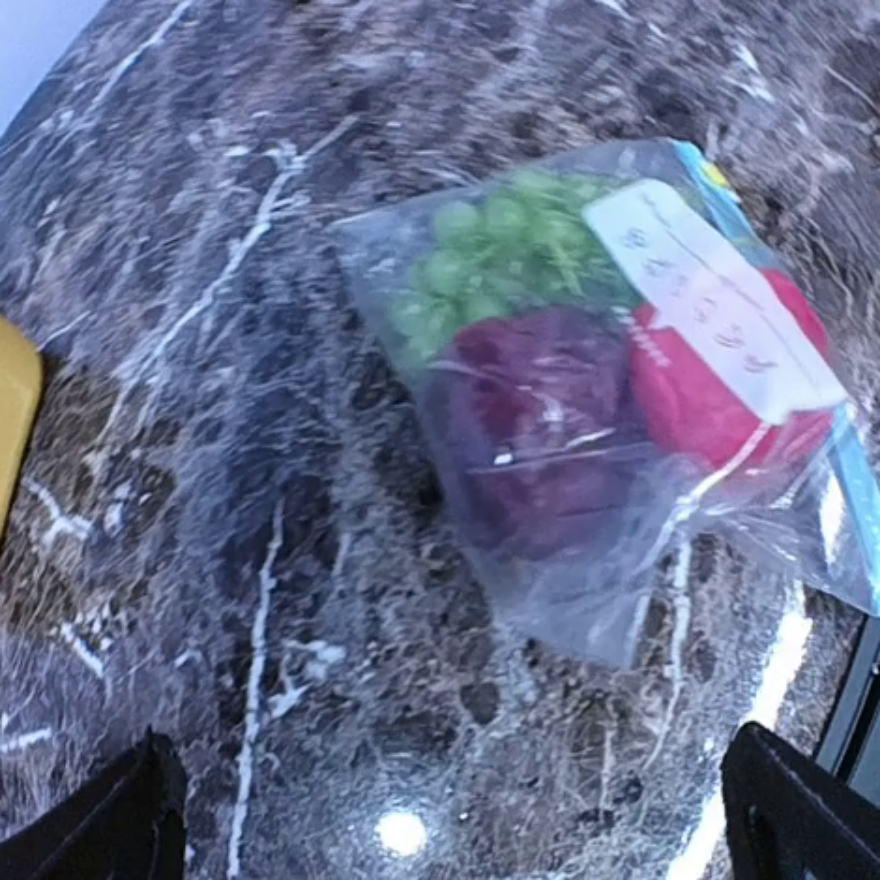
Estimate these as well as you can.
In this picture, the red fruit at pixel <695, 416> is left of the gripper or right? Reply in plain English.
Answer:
right
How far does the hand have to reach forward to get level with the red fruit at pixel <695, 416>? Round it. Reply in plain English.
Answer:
I'd say 10 centimetres.
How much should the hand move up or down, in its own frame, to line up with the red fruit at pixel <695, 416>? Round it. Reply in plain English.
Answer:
It's 2 centimetres up.
